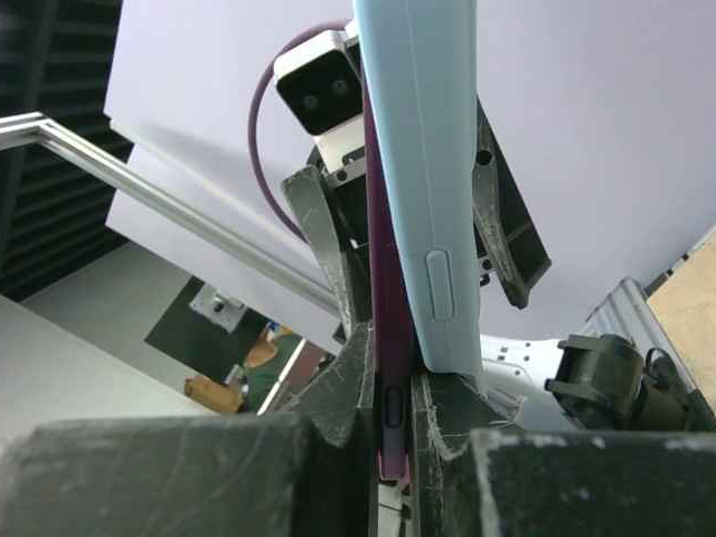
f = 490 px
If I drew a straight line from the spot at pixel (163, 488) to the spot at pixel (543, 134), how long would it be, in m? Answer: 0.705
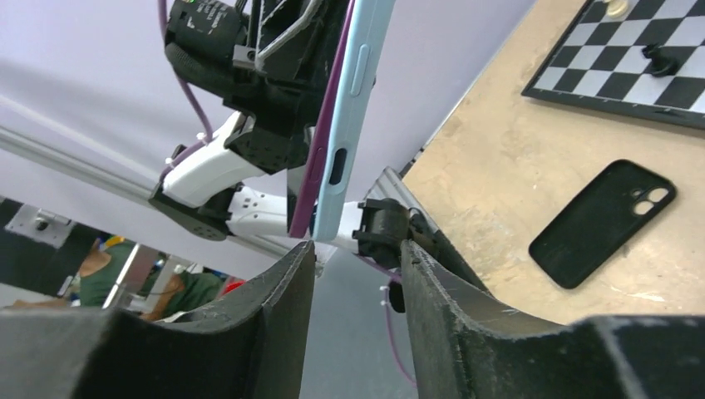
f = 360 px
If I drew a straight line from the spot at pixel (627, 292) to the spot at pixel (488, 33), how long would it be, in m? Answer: 0.552
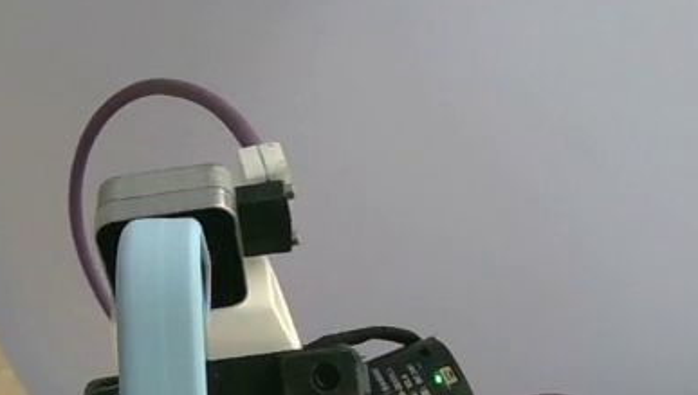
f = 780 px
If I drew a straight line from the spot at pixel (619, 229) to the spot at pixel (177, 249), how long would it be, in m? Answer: 0.733
